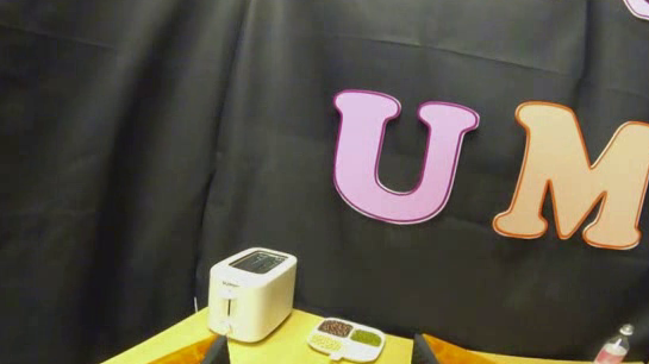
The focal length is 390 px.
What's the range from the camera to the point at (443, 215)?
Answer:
30.3 in from the camera.
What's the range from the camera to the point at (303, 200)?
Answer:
34.5 in from the camera.
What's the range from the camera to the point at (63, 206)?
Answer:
23.4 in from the camera.
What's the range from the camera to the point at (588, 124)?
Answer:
25.4 in from the camera.
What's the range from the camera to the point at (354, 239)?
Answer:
33.1 in from the camera.
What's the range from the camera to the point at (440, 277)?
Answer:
30.8 in from the camera.
